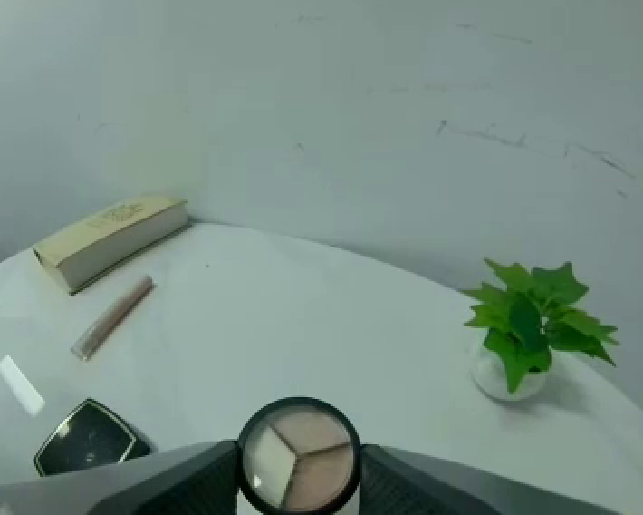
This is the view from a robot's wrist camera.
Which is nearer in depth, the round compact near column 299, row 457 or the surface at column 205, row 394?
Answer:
The round compact near column 299, row 457
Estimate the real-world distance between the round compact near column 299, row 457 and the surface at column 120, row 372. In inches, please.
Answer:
Approx. 7.7 in
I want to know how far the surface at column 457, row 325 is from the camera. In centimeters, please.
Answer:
Approx. 25.4 cm
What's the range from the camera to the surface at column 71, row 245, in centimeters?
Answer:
Approx. 29.4 cm
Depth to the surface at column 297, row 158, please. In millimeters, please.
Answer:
Approx. 348 mm
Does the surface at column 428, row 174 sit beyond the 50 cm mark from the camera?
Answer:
No
